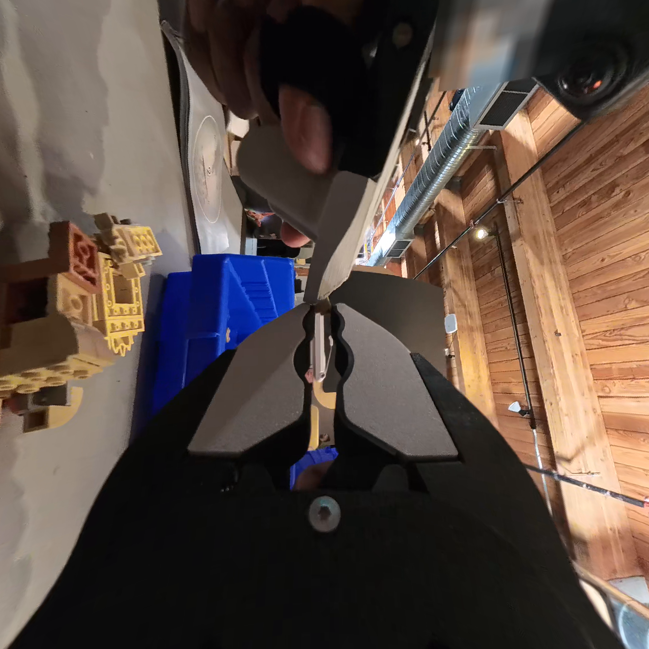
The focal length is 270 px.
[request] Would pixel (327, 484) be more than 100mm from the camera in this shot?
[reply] No
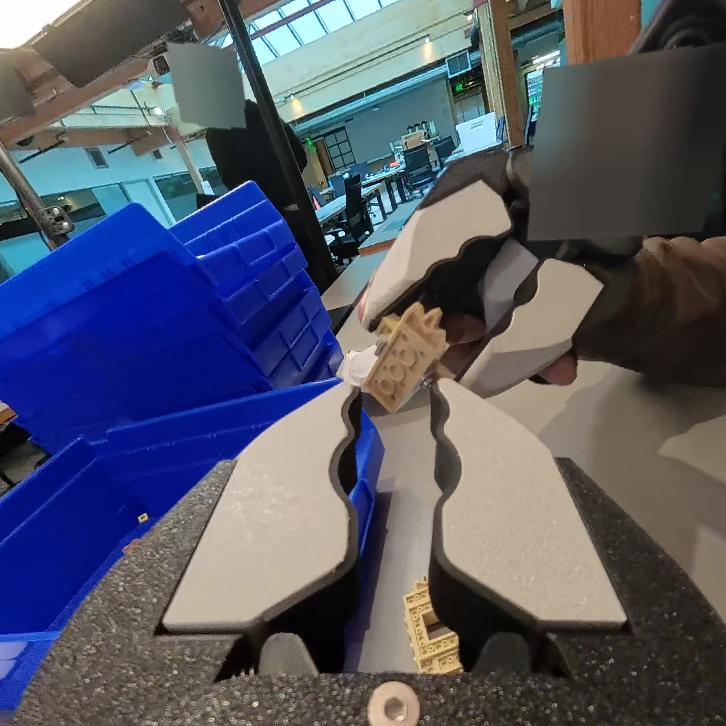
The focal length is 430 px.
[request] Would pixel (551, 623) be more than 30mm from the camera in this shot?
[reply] Yes
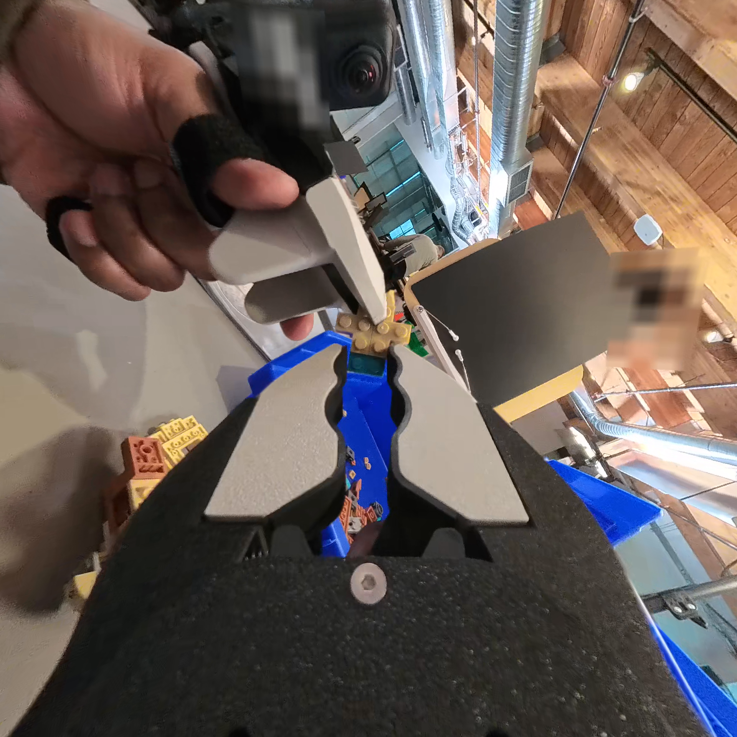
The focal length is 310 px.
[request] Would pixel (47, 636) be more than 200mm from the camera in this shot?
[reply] No
